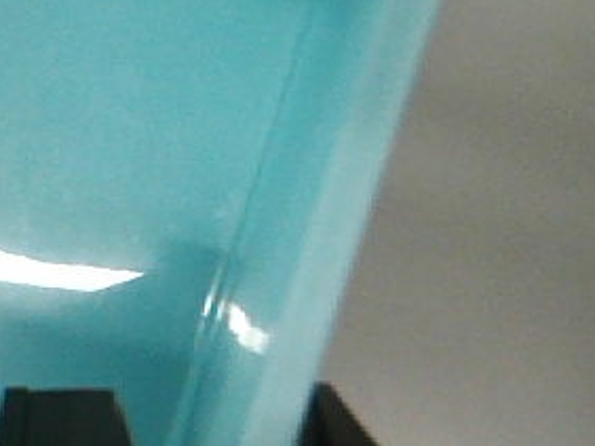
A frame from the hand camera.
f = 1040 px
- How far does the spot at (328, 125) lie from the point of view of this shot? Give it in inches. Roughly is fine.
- Around 7 in
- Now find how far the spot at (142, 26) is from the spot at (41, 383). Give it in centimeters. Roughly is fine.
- Around 7 cm
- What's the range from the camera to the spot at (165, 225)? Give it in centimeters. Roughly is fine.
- Around 18 cm
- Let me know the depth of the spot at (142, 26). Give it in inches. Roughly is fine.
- Around 7 in
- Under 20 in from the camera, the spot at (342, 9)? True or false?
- True
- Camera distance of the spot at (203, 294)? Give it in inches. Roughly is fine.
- Around 8 in
